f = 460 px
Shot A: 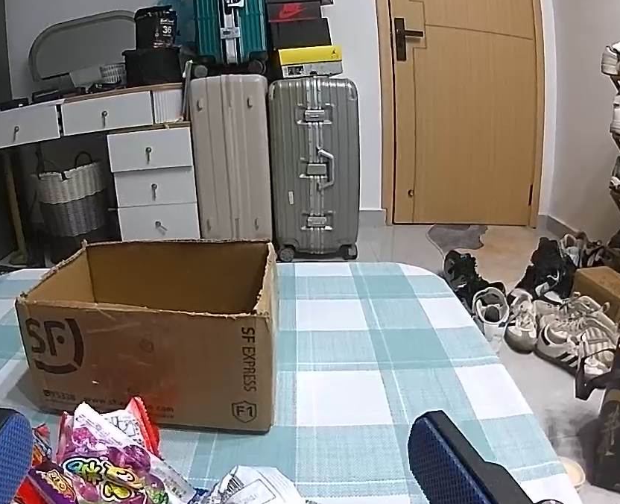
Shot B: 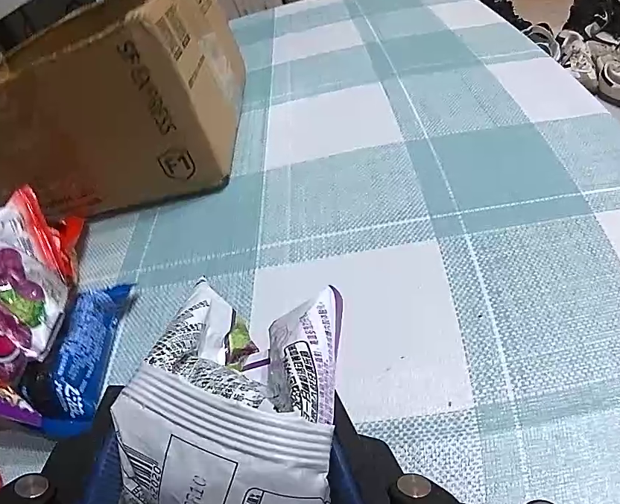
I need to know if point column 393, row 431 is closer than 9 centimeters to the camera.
No.

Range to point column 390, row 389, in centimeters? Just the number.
13

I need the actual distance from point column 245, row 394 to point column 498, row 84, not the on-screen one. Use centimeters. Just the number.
23

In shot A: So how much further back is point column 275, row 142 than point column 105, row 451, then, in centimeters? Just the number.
155

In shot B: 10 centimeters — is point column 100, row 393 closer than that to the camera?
No.

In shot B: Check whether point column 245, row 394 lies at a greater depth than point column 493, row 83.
No.

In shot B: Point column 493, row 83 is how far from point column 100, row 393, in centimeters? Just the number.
26

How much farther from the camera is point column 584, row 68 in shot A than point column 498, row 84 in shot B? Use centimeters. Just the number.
165

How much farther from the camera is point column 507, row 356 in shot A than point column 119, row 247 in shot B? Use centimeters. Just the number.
99

